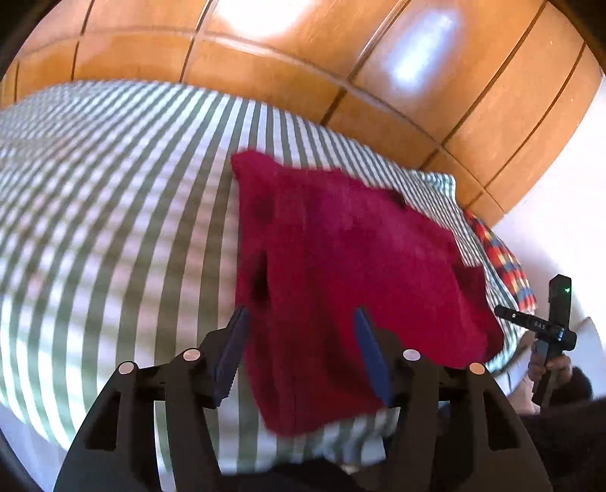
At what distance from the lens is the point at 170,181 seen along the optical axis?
0.201 metres

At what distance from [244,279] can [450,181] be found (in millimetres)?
839

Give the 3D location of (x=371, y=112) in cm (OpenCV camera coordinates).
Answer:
(18.3, -37.5, 53.6)

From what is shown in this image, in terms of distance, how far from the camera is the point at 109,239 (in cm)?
13.5

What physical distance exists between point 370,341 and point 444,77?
0.730m

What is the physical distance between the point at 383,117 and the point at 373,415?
66.2 centimetres

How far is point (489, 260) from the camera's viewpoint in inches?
22.18

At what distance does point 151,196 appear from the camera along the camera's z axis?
0.590 feet

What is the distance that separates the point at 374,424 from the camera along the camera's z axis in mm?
140

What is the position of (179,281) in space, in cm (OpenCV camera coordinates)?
(-8.8, 2.1, 14.8)

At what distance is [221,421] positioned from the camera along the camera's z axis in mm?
106

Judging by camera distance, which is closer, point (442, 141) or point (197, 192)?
point (197, 192)

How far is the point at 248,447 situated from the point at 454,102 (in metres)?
0.845

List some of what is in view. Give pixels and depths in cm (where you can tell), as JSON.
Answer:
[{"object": "red garment", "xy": [341, 265]}, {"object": "striped cloth", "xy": [113, 212], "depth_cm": 15.0}, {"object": "wooden floor", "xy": [303, 68], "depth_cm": 43.3}]

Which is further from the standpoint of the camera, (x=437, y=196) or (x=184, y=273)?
(x=437, y=196)

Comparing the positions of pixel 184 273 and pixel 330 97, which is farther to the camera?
pixel 330 97

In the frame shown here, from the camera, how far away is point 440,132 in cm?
57.9

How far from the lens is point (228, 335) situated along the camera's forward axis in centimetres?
8.5
